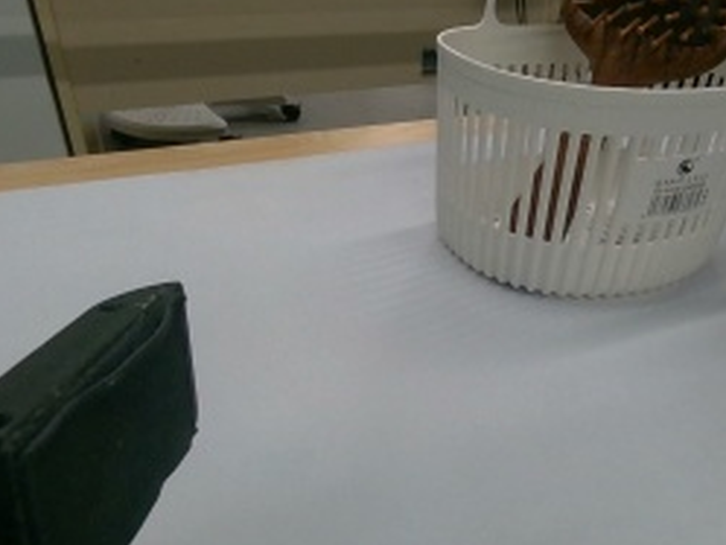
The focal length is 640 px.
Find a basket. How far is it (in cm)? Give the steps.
Position in the image: (619, 231)
Endpoints: (438, 50), (725, 223)
Size in the image = sqrt((725 - 438)**2 + (223 - 50)**2) = 335 px
Actual size ~ 15.4 cm
Depth = focal length * actual size / size in the image = 640 * 15.4 / 335 = 29.4 cm
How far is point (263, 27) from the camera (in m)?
1.36
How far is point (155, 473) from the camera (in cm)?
8.2
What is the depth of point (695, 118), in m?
0.24
